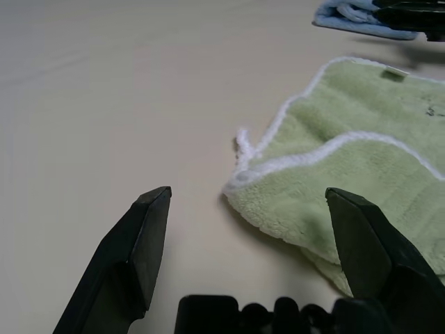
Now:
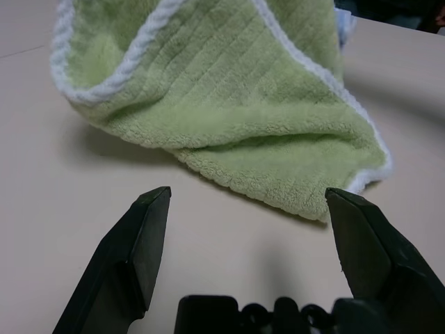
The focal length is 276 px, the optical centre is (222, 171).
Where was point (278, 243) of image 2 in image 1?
hidden
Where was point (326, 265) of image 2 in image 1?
hidden
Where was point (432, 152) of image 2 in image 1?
out of view
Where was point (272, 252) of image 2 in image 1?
hidden
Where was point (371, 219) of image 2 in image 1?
on the gripper
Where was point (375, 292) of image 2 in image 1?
on the gripper
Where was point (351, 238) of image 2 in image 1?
on the gripper
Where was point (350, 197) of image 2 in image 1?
on the gripper
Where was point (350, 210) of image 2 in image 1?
on the gripper
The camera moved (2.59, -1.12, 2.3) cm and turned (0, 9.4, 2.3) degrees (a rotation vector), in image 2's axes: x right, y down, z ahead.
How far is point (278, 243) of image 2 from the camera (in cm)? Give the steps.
Same point in image 1: hidden, so can't triangulate
Depth by eye ≈ 18.7 cm
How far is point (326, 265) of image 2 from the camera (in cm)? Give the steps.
Same point in image 1: hidden, so can't triangulate
Depth by eye ≈ 18.0 cm
